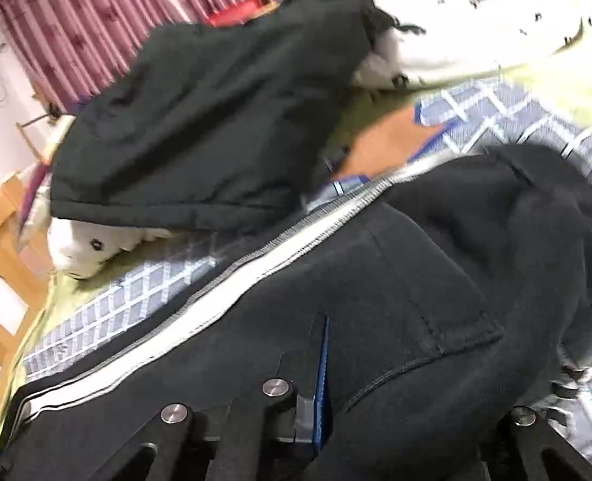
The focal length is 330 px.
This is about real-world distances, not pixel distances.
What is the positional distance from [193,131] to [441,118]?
11.02 inches

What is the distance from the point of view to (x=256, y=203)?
33.5cm

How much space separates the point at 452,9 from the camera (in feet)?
1.803

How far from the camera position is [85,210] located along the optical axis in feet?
1.389

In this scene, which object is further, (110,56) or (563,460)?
(110,56)

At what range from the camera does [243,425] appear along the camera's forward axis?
0.068m

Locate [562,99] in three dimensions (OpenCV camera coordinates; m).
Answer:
(0.313, -0.175, 0.274)

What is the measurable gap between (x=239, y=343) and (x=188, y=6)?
2.291 m

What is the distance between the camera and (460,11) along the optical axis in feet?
1.767

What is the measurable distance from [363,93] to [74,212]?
50.5cm

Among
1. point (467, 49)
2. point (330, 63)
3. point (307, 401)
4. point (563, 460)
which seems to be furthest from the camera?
point (467, 49)

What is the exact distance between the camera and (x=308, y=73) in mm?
331

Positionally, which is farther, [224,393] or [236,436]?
[224,393]

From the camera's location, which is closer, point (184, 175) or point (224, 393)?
point (224, 393)

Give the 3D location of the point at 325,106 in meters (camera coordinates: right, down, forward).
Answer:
(0.030, -0.151, 0.350)

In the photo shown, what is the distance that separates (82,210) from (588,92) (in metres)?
0.715

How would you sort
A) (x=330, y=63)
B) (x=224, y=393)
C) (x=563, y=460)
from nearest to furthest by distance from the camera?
(x=563, y=460), (x=224, y=393), (x=330, y=63)

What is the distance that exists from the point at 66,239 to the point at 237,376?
0.550 m

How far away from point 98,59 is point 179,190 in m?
2.230

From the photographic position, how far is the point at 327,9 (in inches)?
13.70

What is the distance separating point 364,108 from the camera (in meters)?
0.489

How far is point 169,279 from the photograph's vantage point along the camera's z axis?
0.417m

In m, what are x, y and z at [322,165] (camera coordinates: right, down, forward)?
(0.032, -0.093, 0.402)
